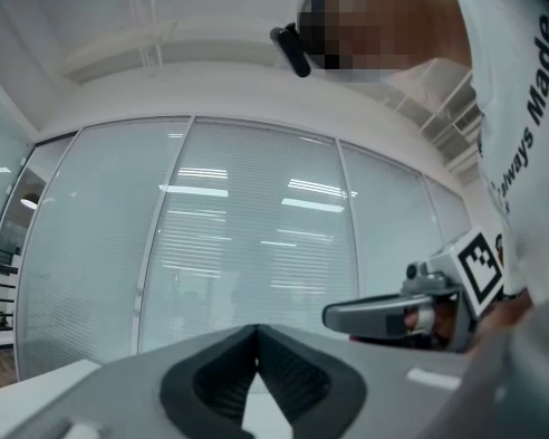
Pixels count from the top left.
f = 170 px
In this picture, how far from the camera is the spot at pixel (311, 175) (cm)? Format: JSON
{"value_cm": 117.7}
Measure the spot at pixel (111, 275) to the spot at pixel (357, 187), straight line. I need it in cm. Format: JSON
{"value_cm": 168.3}
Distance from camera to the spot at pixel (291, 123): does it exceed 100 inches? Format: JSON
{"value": false}
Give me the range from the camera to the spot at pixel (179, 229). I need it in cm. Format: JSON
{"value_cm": 78.4}
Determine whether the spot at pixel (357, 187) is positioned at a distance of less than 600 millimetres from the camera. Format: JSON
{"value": false}
